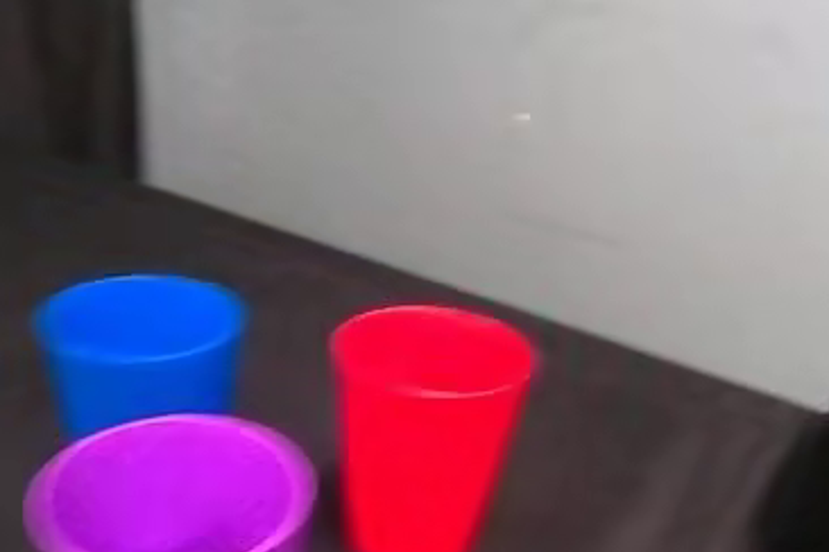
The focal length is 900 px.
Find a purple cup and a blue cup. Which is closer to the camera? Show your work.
Purple cup: pixel (166, 521), depth ≈ 25.0 cm
Blue cup: pixel (96, 324), depth ≈ 31.5 cm
Compare the depths: 25.0 < 31.5
Closer: purple cup
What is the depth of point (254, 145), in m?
0.956
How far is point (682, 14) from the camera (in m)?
0.689
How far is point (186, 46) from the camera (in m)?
0.951
